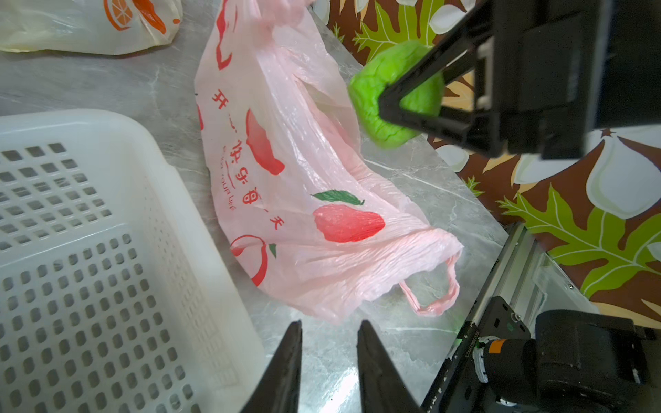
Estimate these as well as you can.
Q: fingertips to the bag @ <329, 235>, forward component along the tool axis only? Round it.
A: 0.08 meters
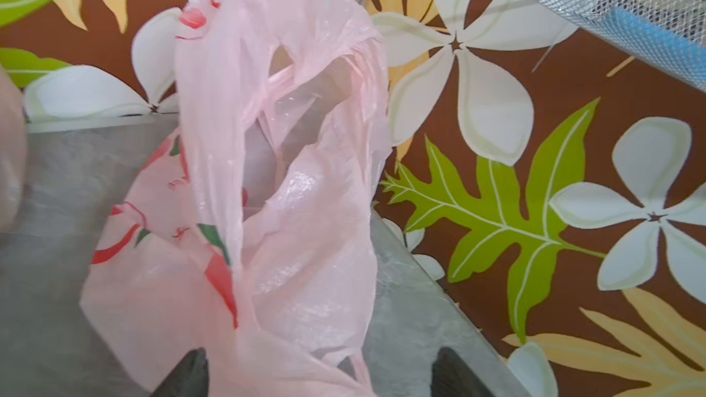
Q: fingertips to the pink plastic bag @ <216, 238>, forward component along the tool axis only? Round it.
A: 0.09 meters
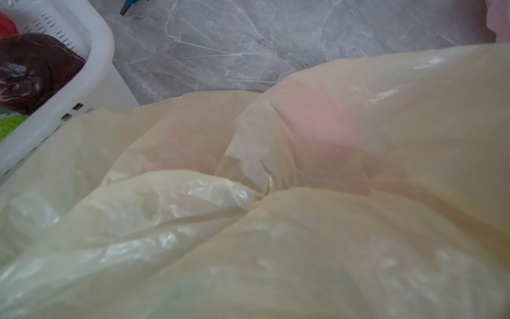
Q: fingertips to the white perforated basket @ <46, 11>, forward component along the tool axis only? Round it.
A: 0.27 meters
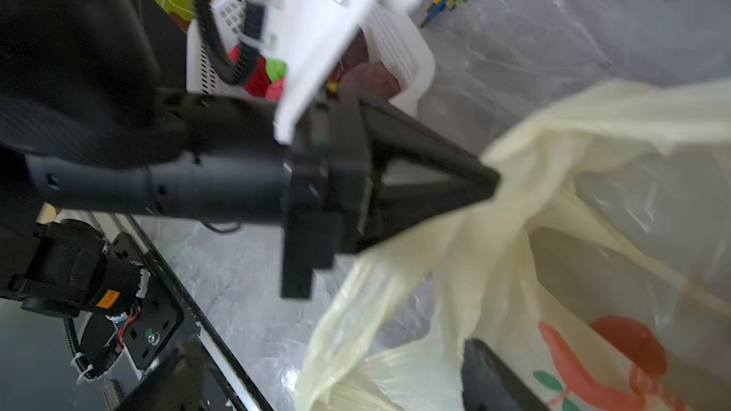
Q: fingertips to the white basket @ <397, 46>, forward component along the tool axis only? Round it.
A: 0.31 meters
